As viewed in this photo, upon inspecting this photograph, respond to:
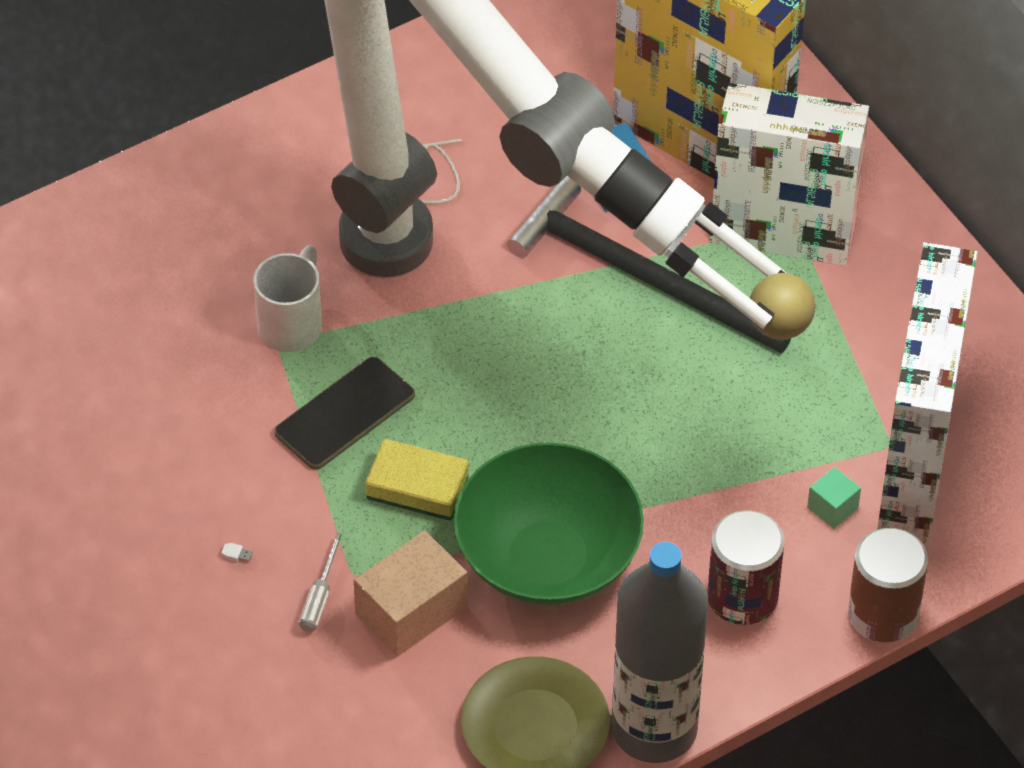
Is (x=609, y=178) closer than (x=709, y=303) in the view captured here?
Yes

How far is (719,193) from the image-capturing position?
4.234 m

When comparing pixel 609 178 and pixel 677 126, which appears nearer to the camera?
pixel 609 178

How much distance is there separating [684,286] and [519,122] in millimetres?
480

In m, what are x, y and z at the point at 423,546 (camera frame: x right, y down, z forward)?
(-0.091, 0.167, 3.983)

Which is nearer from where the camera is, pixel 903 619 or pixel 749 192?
pixel 903 619

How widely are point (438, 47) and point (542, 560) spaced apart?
2.382 ft

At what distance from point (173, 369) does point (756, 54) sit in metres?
0.716

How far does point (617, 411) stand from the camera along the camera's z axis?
416.8 centimetres

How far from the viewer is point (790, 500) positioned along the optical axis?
410.0 cm

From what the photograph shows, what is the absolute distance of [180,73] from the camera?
18.169 feet

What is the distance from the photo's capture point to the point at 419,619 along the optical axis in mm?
3959

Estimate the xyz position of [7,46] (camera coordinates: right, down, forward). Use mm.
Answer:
(-726, -486, 5567)

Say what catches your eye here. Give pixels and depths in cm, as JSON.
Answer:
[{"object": "box", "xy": [926, 390], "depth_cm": 386.0}, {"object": "mug", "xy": [288, 300], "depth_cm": 425.0}]

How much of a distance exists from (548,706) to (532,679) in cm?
3.4

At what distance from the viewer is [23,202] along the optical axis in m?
4.337

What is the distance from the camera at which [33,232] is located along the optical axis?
4311 millimetres

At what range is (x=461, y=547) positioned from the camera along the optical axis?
3983 mm
